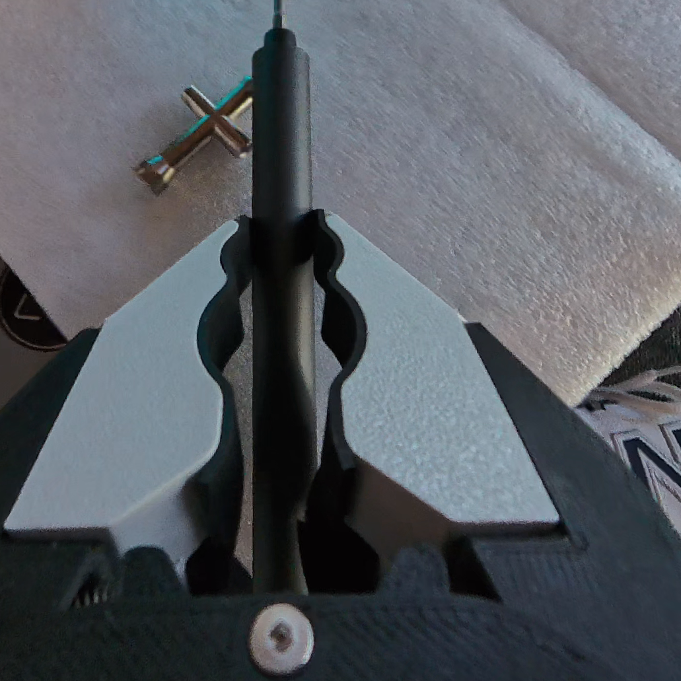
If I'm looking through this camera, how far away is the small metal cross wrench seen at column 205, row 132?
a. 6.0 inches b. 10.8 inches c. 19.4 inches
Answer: a. 6.0 inches
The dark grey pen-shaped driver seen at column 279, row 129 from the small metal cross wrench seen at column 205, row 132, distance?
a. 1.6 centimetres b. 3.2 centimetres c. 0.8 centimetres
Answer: b. 3.2 centimetres
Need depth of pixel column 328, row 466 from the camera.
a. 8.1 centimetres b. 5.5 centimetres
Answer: a. 8.1 centimetres
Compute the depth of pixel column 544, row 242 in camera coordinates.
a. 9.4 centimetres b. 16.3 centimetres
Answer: b. 16.3 centimetres
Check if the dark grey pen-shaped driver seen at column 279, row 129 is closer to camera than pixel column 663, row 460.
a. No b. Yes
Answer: b. Yes
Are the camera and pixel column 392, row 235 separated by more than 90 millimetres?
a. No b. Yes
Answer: b. Yes
